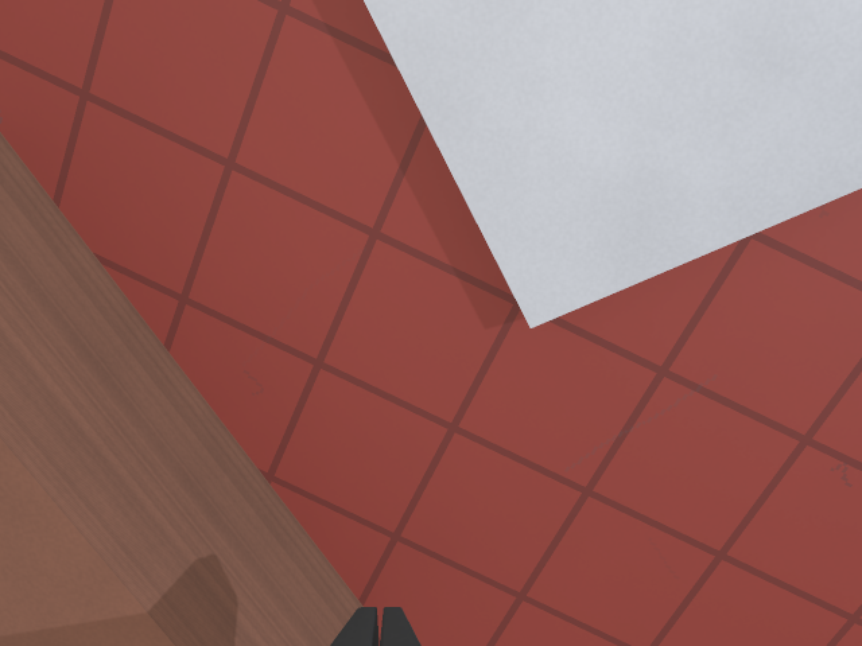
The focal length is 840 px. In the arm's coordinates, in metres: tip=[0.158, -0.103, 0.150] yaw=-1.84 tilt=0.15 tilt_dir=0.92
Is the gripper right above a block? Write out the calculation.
Block: at (128, 471)
Where the gripper would land: (438, 444)
Error right in the image ≈ -0.048 m
Error up in the image ≈ 0.009 m (measured in the arm's xy plane; from this camera angle, the point appears below the landing spot)
Image right, in the arm's axes = (cos(yaw), sin(yaw)) = (cos(-1.84), sin(-1.84)) = (-0.266, -0.964)
Image up, in the arm's axes = (-sin(yaw), cos(yaw)) = (0.964, -0.266)
Move = error right * image right + error up * image up = -0.048 * (-0.266, -0.964) + 0.009 * (0.964, -0.266) = (0.021, 0.044) m
Goal = tip + move = (0.158, -0.103) + (0.021, 0.044) = (0.179, -0.059) m
Length of the move = sqrt(0.021^2 + 0.044^2) = 0.049 m
Lined up (within 0.02 m)? 0.049 >= 0.02, so no
